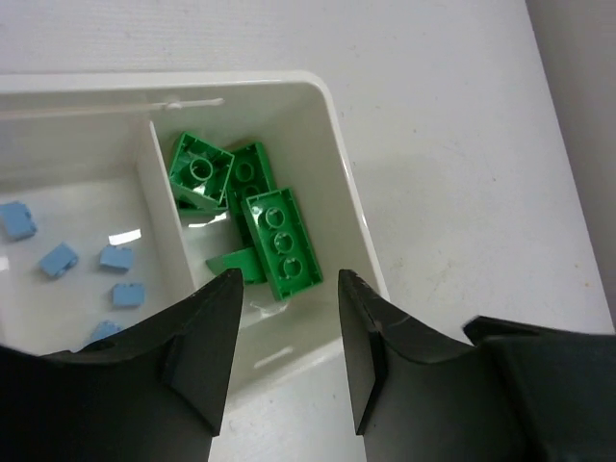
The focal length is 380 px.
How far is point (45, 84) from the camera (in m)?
0.138
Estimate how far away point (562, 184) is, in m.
0.497
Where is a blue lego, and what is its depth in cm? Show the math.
Location: (58, 258)
Opposite edges: (50, 251), (66, 271)
Apparent span = sqrt((66 - 50)**2 + (271 - 251)**2) = 26 px
True span ~ 1.2 cm
Distance from the camera = focal length * true span / apparent span = 380 * 1.2 / 26 = 17.5 cm
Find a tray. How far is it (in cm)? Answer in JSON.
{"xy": [327, 107], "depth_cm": 20.0}
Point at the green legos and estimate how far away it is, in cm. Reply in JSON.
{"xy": [280, 242], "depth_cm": 23.2}
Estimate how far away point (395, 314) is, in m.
0.096
